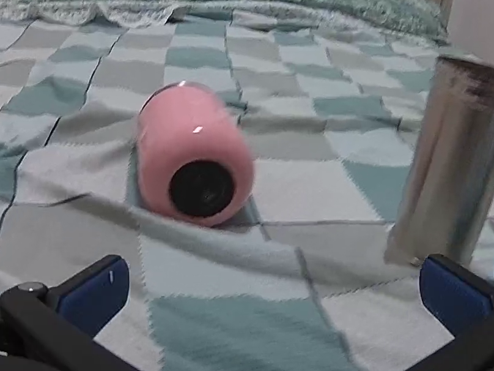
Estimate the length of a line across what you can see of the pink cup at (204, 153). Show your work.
Real size ≈ 7.8 cm
Edge pixels: (136, 156), (250, 151)
Size in pixels = √((250 - 136)² + (156 - 151)²) = 114 px
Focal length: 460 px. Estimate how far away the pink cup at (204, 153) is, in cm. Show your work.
Distance = focal length · real size / size in pixels = 460 · 7.8 / 114 = 31.5 cm
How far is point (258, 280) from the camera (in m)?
0.275
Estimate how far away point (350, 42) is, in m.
1.025
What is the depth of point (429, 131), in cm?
27.2
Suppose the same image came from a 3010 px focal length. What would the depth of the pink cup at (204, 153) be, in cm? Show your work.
Distance = focal length · real size / size in pixels = 3010 · 7.8 / 114 = 205.9 cm
